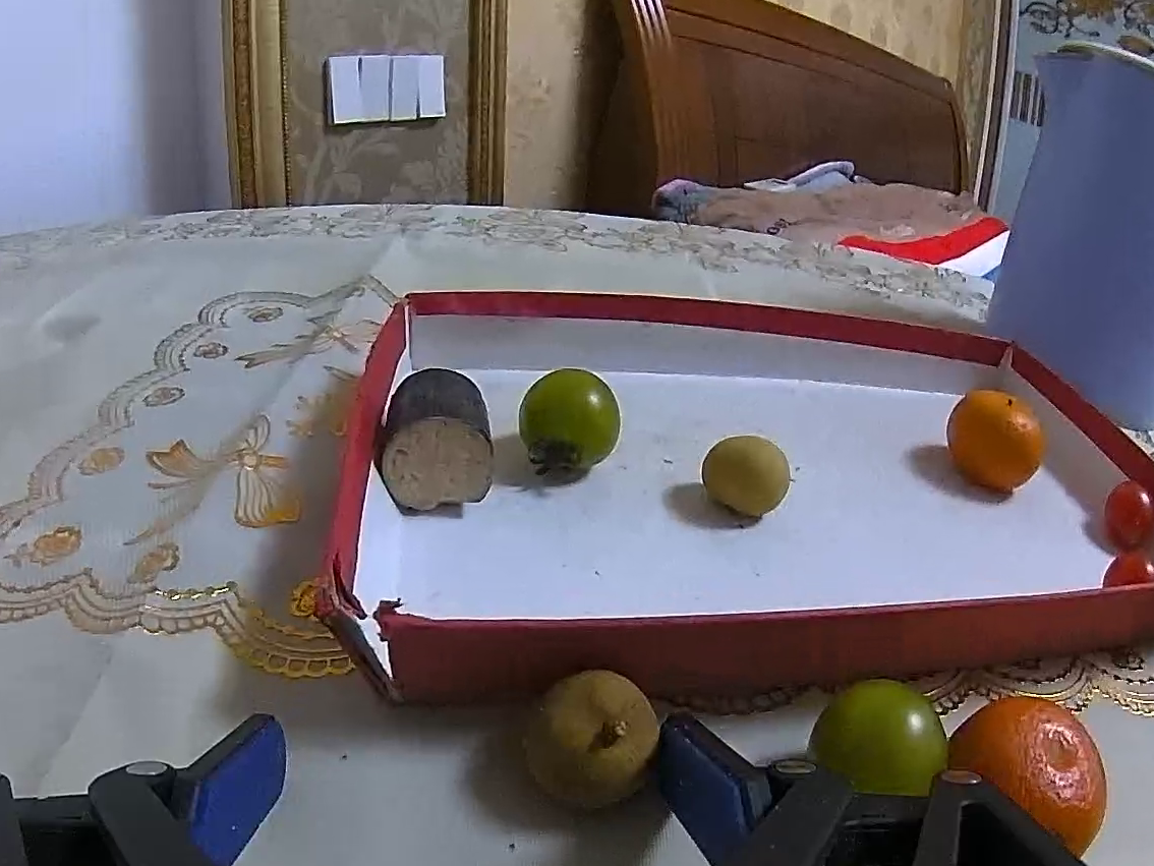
nearer item, the brown fruit at (x=593, y=739) vs the wooden headboard: The brown fruit.
the green fruit at (x=570, y=424) width, estimated: 34 mm.
the green fruit at (x=570, y=424) vs the red tray nearer camera: The red tray.
distance camera to the small yellow fruit at (x=746, y=476): 229 mm.
